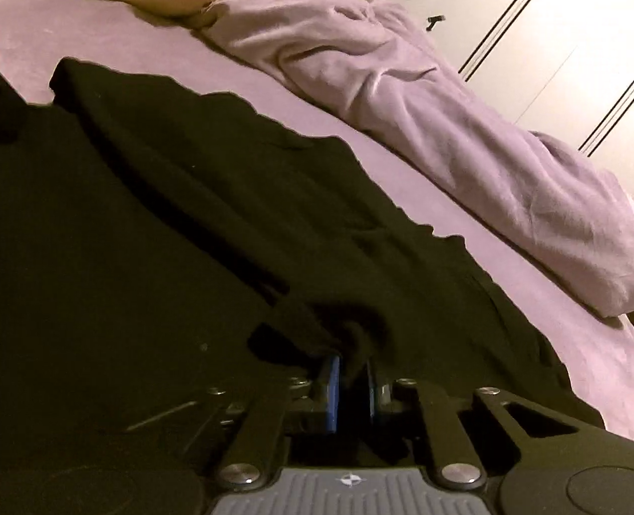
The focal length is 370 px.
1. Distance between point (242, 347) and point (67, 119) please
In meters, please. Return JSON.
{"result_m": 0.165}
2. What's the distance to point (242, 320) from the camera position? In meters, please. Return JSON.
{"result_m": 0.146}
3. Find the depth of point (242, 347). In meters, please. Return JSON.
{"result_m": 0.135}
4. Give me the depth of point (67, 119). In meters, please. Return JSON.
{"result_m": 0.168}
